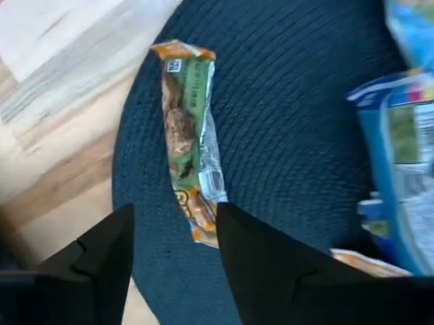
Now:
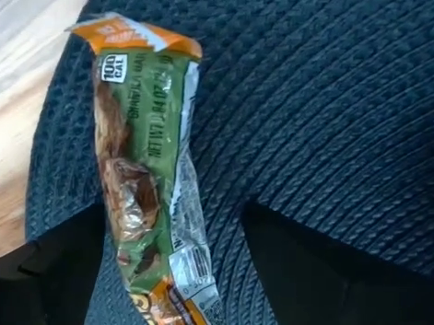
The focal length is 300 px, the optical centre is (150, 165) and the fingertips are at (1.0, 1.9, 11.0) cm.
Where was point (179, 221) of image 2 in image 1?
[205, 150]
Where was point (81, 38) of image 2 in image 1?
[155, 51]
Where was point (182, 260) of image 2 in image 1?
[206, 177]
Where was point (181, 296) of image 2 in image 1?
[204, 198]
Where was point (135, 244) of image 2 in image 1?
[181, 158]
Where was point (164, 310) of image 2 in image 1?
[195, 203]
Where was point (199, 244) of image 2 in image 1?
[216, 168]
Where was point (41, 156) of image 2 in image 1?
[127, 116]
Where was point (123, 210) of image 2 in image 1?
[175, 137]
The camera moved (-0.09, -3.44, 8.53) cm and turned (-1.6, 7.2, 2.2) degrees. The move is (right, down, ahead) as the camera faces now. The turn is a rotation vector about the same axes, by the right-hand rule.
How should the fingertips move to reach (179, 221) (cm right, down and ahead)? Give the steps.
Same point in image 1: (205, 150)
Lens distortion: small
With the camera's turn undone = (205, 150) rotated by (1.6, -7.2, -2.2) degrees = (166, 141)
Disparity in y = 141 − 221 = -80 px
Pixels from centre = 141 − 165 = -24 px
Depth = (focal length × move down − pixels from centre × move ahead) / disparity = (300 × (-3.44) − (-24) × 8.53) / (-80) = (-1032 − (-204.72)) / (-80) = -827.28 / (-80) = 10.3 cm
Right of the camera = (x − centre x) × depth / focal length = (179 − 150) × 10.3 / 300 = 1.0 cm
Down from the camera = (y − centre y) × depth / focal length = (221 − 165) × 10.3 / 300 = 1.9 cm
From the fingertips = (right, down, depth) − fingertips = (1.0, 1.9, 10.3) − (1.0, 1.9, 11.0) = (0.0, 0.0, -0.7) cm
If I closed now, would that point be between the fingertips? yes
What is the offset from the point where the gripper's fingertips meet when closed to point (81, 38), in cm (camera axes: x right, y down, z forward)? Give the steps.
Same point in image 1: (155, 51)
Lens distortion: small
With the camera's turn undone = (155, 51) rotated by (1.6, -7.2, -2.2) degrees = (112, 41)
Disparity in x = 112 − 81 = 31 px
Pixels from centre = 112 − 150 = -38 px
Depth = (focal length × move right − pixels from centre × move ahead) / disparity = (300 × (-0.09) − (-38) × 8.53) / 31 = (-27 − (-324.14)) / 31 = 297.14 / 31 = 9.6 cm
Right of the camera = (x − centre x) × depth / focal length = (81 − 150) × 9.6 / 300 = -2.2 cm
Down from the camera = (y − centre y) × depth / focal length = (38 − 165) × 9.6 / 300 = -4.1 cm
From the fingertips = (right, down, depth) − fingertips = (-2.2, -4.1, 9.6) − (1.0, 1.9, 11.0) = (-3.2, -6.0, -1.4) cm
If I closed now, would that point be between the fingertips? no
